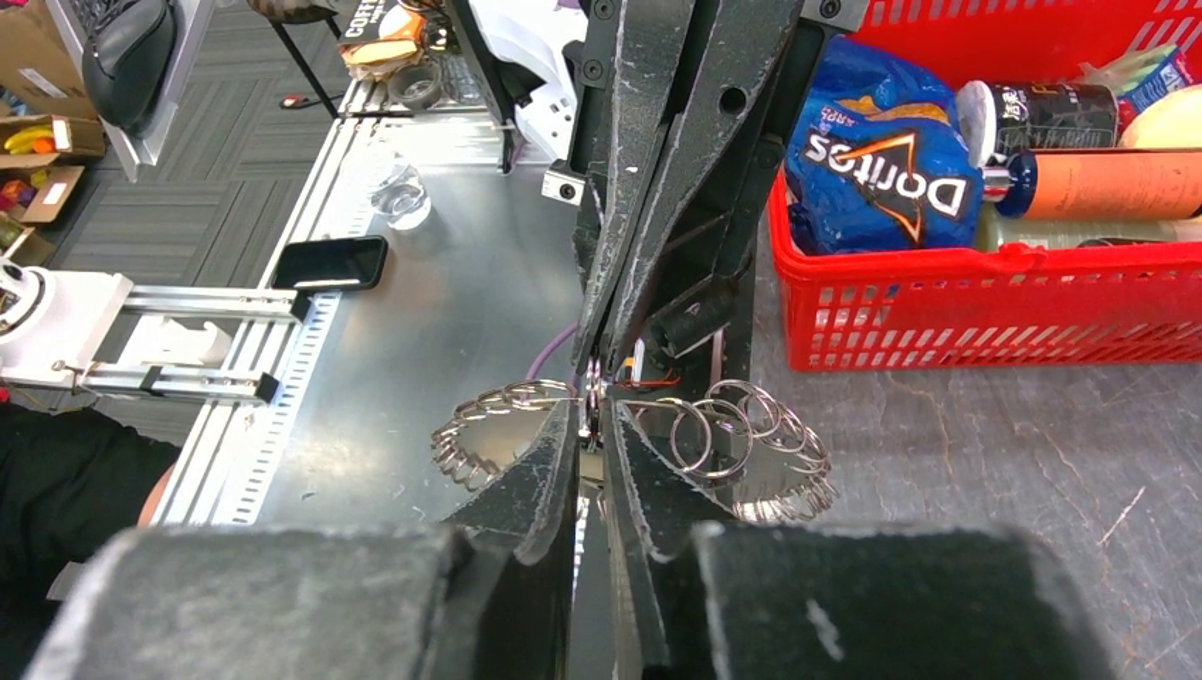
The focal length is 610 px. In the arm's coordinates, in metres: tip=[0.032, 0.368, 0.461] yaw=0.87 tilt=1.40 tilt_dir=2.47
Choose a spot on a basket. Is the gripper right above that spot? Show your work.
Basket: pixel (1024, 305)
Spot straight below the gripper: (671, 605)
Offset right in the image ≈ 0.279 m
Offset up in the image ≈ 0.182 m
Image right, in the arm's axes = (cos(yaw), sin(yaw)) = (cos(0.87), sin(0.87)) = (0.645, 0.764)
Image up, in the arm's axes = (-sin(yaw), cos(yaw)) = (-0.764, 0.645)
Move = offset right × image right + offset up × image up = 0.279 × (0.645, 0.764) + 0.182 × (-0.764, 0.645) = (0.041, 0.331) m
New position = tip + move = (0.032, 0.368) + (0.041, 0.331) = (0.073, 0.699) m
Length of the move = √(0.041² + 0.331²) = 0.334 m
Lined up (within 0.02 m)? 0.334 ≥ 0.02, so no
